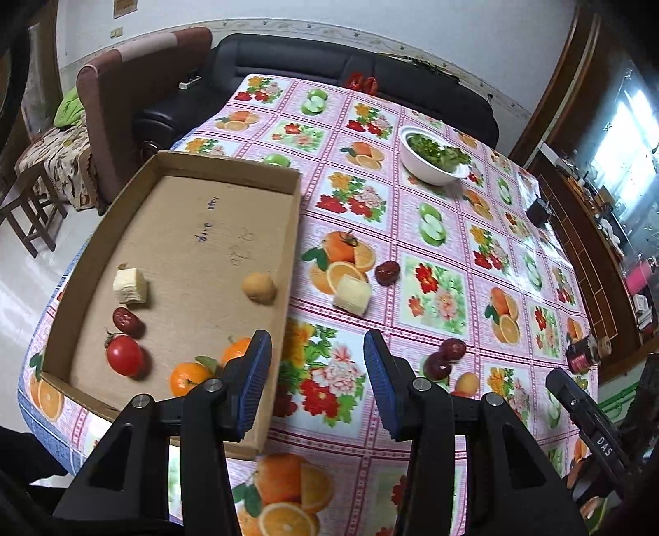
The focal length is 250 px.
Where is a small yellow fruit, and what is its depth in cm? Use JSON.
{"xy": [259, 287], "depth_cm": 21.8}
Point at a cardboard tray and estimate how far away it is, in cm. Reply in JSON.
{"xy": [197, 222], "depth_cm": 26.3}
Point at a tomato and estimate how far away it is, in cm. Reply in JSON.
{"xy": [124, 354], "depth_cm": 14.7}
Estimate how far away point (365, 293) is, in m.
0.23
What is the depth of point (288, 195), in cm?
32.1
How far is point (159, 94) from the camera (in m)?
0.96
